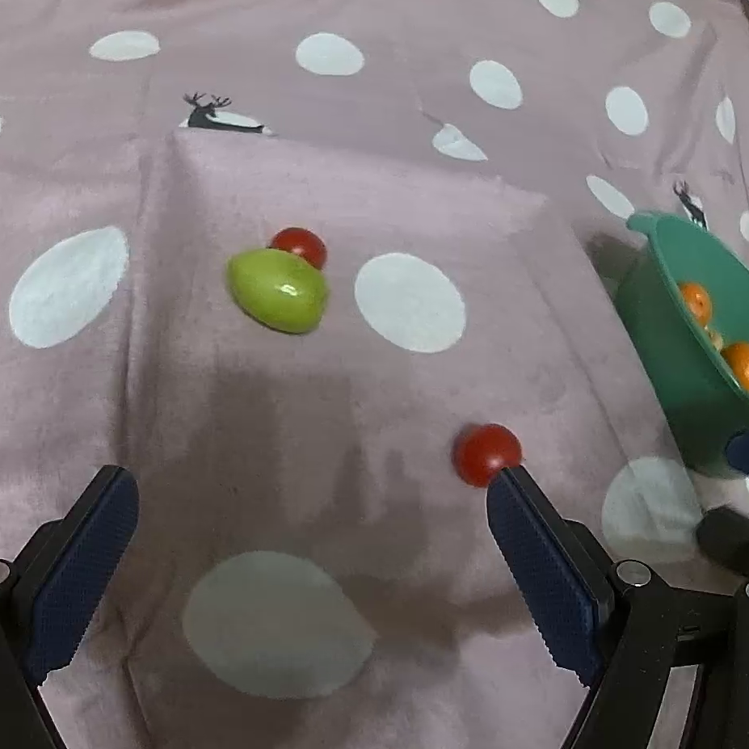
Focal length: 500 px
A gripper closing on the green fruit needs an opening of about 2.0 in.
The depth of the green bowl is 8.5 in.
